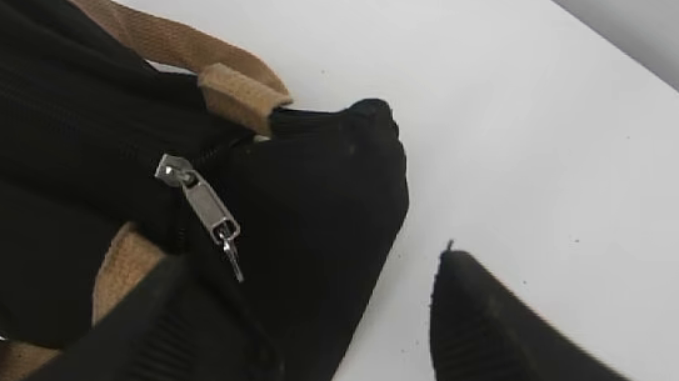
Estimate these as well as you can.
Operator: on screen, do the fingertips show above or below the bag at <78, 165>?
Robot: below
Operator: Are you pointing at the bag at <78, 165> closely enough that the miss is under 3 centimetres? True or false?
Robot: false
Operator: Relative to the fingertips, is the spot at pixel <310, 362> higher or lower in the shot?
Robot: lower
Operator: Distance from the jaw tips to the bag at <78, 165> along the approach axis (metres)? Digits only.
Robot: 0.072
